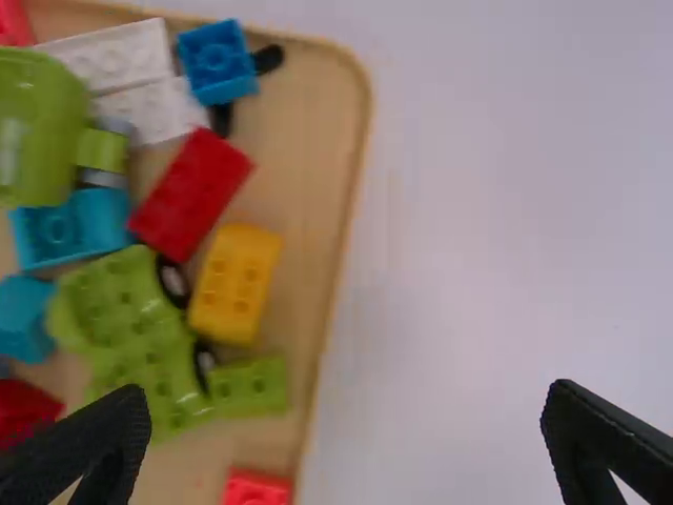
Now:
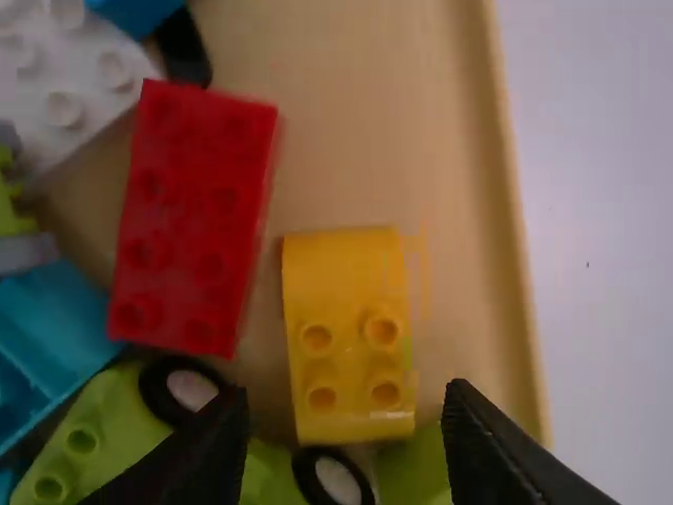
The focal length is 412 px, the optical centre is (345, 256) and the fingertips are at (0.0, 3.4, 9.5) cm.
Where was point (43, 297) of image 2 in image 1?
[108, 201]
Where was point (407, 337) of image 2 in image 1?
[263, 283]
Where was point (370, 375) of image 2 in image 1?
[237, 295]
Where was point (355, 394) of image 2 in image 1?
[226, 301]
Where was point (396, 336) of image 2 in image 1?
[257, 279]
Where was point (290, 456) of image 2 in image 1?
[191, 339]
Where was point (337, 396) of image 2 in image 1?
[216, 299]
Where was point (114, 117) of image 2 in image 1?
[178, 134]
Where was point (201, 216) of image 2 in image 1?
[195, 191]
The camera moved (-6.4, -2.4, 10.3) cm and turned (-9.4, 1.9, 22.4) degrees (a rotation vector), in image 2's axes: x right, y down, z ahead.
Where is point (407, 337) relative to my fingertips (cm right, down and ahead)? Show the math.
Match in image 1: (263, 283)
Lens distortion: small
With the camera's turn undone = (263, 283) rotated by (9.4, -1.9, -22.4) degrees = (253, 249)
Shift in x = 253 − 407 = -154 px
Pixels from centre = 253 − 345 = -92 px
Depth = (focal length × move right − pixels from centre × move ahead) / shift = (412 × (-6.4) − (-92) × 10.3) / (-154) = (-2636.8 − (-947.6)) / (-154) = -1689.2 / (-154) = 11.0 cm
Right of the camera = (x − centre x) × depth / focal length = (407 − 345) × 11.0 / 412 = 1.7 cm
Down from the camera = (y − centre y) × depth / focal length = (337 − 256) × 11.0 / 412 = 2.2 cm
Offset = (right, down, depth) − fingertips = (1.7, 2.2, 11.0) − (0.0, 3.4, 9.5) = (1.7, -1.2, 1.5) cm
Is that point where the fingertips would close? no
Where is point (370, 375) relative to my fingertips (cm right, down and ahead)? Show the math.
Match in image 1: (237, 295)
Lens distortion: small
With the camera's turn undone = (237, 295) rotated by (9.4, -1.9, -22.4) degrees = (234, 270)
Shift in x = 234 − 370 = -136 px
Pixels from centre = 234 − 345 = -111 px
Depth = (focal length × move right − pixels from centre × move ahead) / shift = (412 × (-6.4) − (-111) × 10.3) / (-136) = (-2636.8 − (-1143.3)) / (-136) = -1493.5 / (-136) = 11.0 cm
Right of the camera = (x − centre x) × depth / focal length = (370 − 345) × 11.0 / 412 = 0.7 cm
Down from the camera = (y − centre y) × depth / focal length = (375 − 256) × 11.0 / 412 = 3.2 cm
Offset = (right, down, depth) − fingertips = (0.7, 3.2, 11.0) − (0.0, 3.4, 9.5) = (0.7, -0.2, 1.5) cm
Is that point where the fingertips would close? maybe
